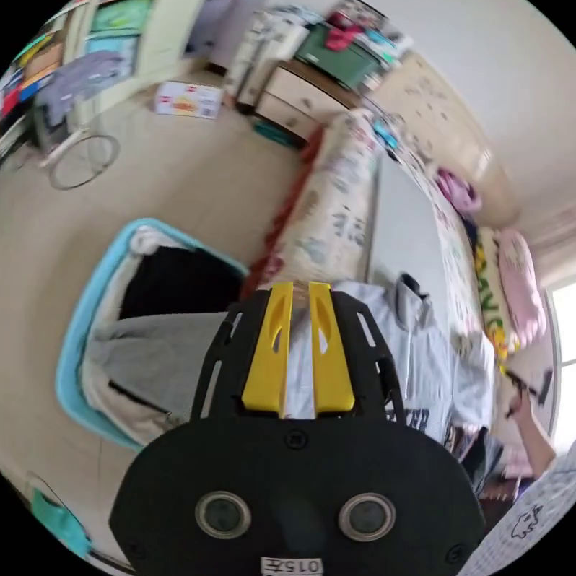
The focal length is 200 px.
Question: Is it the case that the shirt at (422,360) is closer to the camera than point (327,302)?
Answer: no

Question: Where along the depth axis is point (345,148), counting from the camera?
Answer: approximately 0.577 meters

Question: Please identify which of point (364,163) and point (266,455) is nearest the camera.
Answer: point (266,455)

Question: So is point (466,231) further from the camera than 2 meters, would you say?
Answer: no

